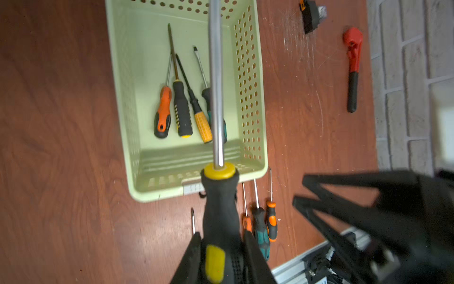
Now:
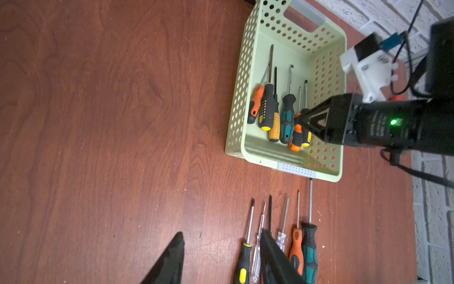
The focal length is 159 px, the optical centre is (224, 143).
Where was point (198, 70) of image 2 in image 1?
[81, 99]
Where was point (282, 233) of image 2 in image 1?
hidden
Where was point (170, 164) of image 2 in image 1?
[87, 213]
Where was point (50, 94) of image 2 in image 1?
out of view
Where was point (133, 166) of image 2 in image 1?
[45, 231]
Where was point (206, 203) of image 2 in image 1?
[141, 232]
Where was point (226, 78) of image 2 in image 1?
hidden
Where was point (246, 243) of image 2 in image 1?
hidden
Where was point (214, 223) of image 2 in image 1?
[156, 245]
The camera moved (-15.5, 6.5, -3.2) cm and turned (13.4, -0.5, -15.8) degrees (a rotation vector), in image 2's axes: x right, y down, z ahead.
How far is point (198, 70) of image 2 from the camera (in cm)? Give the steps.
Match in image 1: (81, 99)
Lens distortion: small
Without the rotation = (81, 99) rotated by (-13.4, 0.5, 15.8) degrees = (103, 103)
Shift in x = 103 - 198 = -95 px
Pixels from centre = 103 - 224 = -121 px
Depth = (focal length · move right - pixels from centre · move ahead) / shift = (159 · (-15.5) - (-121) · (-3.2)) / (-95) = (-2464.5 - 387.2) / (-95) = -2851.7 / (-95) = 30.0 cm
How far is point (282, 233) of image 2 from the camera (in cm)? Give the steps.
Match in image 1: hidden, so can't triangulate
Estimated depth ≈ 31.3 cm
